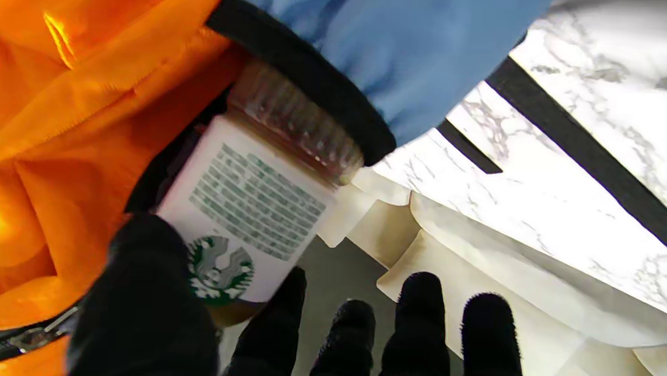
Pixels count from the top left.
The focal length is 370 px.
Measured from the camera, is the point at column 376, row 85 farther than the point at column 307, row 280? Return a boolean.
false
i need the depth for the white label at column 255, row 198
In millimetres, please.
102
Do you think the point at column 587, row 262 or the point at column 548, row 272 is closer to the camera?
point at column 587, row 262
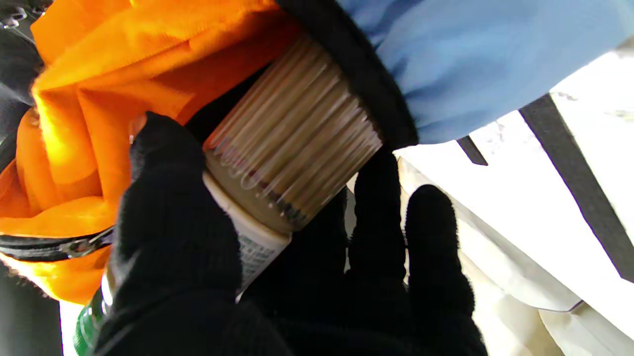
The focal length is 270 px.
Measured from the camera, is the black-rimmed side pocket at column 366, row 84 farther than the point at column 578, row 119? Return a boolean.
false
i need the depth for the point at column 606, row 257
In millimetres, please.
223
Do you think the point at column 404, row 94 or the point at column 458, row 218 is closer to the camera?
point at column 404, row 94
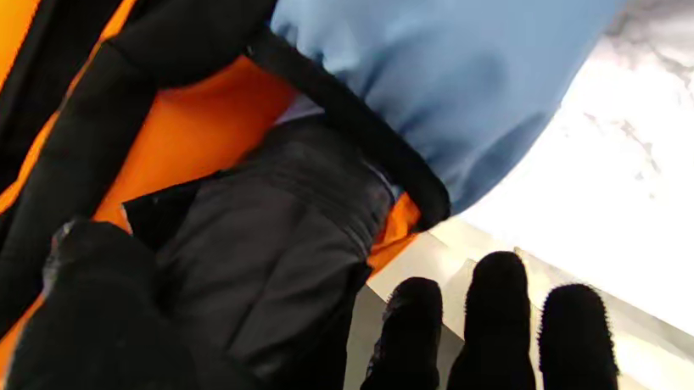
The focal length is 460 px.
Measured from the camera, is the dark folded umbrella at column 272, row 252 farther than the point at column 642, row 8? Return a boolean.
false
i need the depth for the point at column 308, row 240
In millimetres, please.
92
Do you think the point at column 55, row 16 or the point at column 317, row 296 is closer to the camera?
point at column 317, row 296
